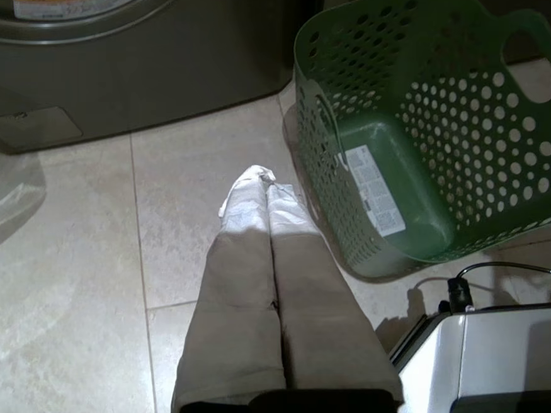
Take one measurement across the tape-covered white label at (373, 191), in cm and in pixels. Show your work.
Actual size ≈ 19.0 cm
Edges: (353, 148), (393, 233)
Apparent size = √((393 - 353)² + (233 - 148)²) = 94 px
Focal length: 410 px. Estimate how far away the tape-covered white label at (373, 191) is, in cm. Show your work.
Distance from the camera = focal length × actual size / apparent size = 410 × 19.0 / 94 = 82.9 cm
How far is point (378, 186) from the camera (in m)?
0.82
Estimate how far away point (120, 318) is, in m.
0.77
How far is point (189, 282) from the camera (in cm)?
78.7
